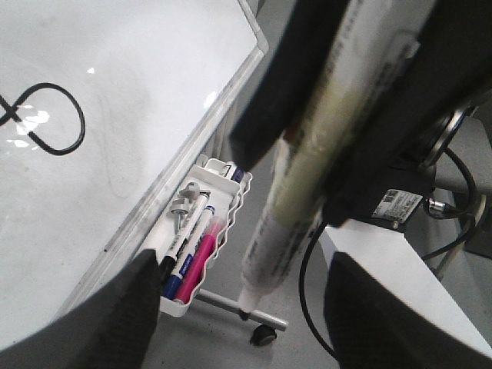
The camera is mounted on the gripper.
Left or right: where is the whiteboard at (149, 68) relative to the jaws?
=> left
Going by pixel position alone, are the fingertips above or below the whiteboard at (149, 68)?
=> below
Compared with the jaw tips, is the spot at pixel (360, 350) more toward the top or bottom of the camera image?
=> bottom
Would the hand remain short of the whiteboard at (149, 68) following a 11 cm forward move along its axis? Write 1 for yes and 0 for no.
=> 1
